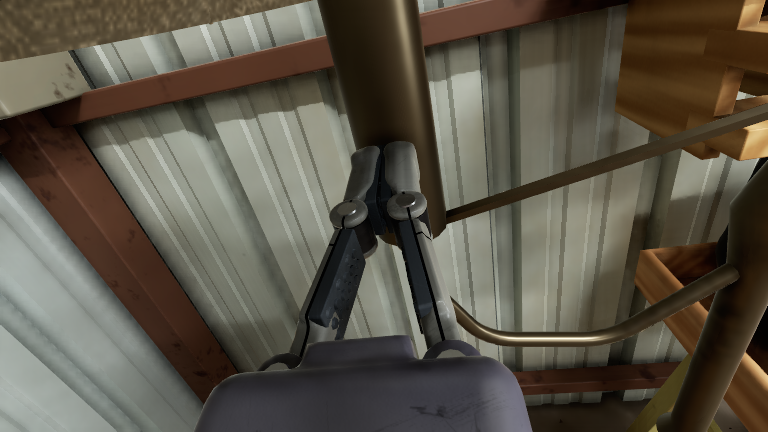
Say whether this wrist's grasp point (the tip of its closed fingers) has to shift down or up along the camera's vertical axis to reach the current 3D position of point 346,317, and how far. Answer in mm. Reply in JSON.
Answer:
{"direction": "down", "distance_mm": 39}

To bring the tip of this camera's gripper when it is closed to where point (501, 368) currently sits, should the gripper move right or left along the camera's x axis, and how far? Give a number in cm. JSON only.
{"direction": "right", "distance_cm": 1.8}

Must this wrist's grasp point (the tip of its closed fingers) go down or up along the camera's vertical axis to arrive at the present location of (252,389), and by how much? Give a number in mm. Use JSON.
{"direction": "down", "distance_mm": 41}

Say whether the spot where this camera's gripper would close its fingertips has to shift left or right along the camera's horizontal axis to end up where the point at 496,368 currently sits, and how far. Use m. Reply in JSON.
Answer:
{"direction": "right", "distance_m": 0.017}

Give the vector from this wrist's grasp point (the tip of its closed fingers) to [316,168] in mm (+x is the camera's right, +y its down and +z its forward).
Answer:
(-148, -92, 642)

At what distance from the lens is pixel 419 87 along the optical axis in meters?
0.149

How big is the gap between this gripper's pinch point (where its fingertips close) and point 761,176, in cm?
19.1

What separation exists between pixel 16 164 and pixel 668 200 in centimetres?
134.1

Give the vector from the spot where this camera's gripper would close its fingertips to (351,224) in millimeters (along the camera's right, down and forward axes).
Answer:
(-10, 14, -26)

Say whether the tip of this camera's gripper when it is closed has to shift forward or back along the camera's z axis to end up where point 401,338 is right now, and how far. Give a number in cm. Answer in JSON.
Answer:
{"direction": "back", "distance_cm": 6.4}

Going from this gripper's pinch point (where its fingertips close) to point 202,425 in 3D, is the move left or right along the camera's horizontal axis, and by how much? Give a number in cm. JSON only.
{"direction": "left", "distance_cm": 2.9}

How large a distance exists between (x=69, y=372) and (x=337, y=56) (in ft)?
3.374

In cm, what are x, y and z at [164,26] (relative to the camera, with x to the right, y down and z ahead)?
(-15.9, -13.7, 25.6)

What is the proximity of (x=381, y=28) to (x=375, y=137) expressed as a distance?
42 mm

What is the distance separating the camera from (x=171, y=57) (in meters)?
0.700

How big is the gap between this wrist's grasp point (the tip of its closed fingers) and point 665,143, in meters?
0.136

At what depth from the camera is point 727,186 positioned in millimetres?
728

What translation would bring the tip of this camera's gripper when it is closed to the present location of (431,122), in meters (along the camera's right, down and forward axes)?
(0.021, -0.031, 0.033)

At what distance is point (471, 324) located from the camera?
0.764ft

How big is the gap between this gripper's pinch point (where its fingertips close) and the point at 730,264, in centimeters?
21.2
